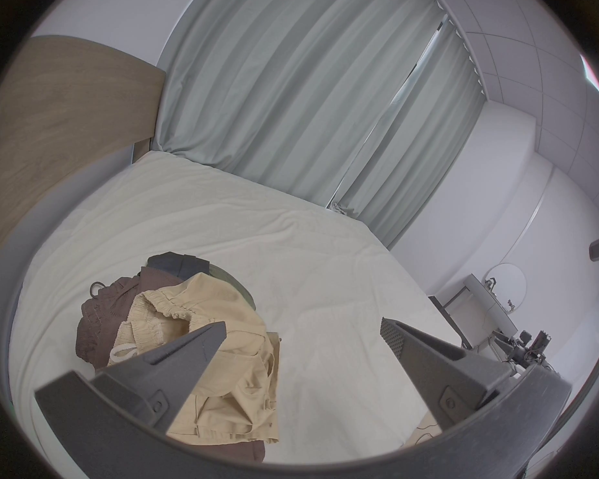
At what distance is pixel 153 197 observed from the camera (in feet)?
1.571

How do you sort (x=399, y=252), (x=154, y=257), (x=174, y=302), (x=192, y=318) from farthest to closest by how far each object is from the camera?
(x=399, y=252) > (x=154, y=257) > (x=174, y=302) > (x=192, y=318)

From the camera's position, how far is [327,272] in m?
0.681

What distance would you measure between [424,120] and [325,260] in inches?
64.52

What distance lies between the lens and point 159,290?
209 mm

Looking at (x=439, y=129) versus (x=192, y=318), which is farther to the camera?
(x=439, y=129)

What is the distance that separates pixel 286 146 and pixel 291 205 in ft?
1.396

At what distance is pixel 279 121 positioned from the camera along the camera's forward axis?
37.18 inches

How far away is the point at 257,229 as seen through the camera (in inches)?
26.58

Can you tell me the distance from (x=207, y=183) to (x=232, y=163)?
34.8cm

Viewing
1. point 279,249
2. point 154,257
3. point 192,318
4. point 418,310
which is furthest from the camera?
point 418,310

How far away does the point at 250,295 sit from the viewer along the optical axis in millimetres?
399

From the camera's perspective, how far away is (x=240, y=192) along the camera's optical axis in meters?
0.881

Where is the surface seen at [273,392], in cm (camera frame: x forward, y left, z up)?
(22.3, 4.5, -26.2)

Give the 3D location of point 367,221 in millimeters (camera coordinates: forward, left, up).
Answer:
(1841, -774, 208)

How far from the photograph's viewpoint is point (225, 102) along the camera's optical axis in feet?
2.525

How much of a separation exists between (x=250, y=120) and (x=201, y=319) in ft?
3.640

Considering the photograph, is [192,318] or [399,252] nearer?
[192,318]

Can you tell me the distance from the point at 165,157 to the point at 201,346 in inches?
43.52

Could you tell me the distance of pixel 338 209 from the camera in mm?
1583

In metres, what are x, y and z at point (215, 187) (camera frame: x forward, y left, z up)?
(0.779, 0.425, 0.266)

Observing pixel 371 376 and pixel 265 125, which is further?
pixel 265 125

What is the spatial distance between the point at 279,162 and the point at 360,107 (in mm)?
735
